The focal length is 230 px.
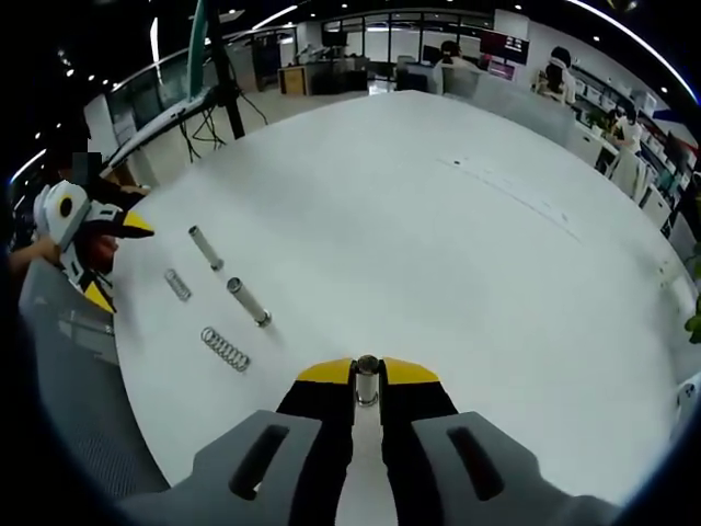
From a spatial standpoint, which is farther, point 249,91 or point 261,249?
point 249,91

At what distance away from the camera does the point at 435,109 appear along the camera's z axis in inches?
24.65

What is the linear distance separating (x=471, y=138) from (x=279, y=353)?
1.901 ft

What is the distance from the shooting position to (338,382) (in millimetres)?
84

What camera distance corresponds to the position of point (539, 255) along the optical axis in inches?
8.85

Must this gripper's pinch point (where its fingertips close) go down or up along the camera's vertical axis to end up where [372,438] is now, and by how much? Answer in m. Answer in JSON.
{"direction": "down", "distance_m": 0.061}

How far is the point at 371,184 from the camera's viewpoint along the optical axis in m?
0.31

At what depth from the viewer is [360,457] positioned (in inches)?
4.59

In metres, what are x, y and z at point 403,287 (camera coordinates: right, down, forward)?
(0.040, 0.024, 0.206)

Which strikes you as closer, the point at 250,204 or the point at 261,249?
the point at 261,249

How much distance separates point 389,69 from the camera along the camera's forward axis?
3.46 m

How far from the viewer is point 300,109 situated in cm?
311.2

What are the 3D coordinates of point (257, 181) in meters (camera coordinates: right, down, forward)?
(-0.165, -0.129, 0.338)

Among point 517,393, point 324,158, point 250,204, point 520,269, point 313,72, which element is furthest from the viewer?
point 313,72

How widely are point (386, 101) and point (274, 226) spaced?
26.36 inches

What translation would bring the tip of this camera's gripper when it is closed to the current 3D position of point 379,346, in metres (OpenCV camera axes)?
(0.012, 0.005, 0.046)

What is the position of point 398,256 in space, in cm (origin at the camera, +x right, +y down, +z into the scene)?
(3.9, -0.4, 22.8)

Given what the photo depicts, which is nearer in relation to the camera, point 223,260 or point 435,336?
point 435,336

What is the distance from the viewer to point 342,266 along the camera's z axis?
0.22m

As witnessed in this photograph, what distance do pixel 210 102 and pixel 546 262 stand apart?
70.0 cm

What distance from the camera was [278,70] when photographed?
139.83 inches

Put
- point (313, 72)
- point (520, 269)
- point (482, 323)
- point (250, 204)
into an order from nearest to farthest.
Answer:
point (482, 323), point (520, 269), point (250, 204), point (313, 72)

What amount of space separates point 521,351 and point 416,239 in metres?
0.16

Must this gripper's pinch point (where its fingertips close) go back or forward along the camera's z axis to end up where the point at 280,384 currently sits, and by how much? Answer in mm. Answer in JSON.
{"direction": "forward", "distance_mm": 27}

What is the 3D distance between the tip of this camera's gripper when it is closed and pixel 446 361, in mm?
74

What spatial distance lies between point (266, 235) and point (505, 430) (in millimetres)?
306

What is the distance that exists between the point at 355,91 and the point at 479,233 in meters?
5.02
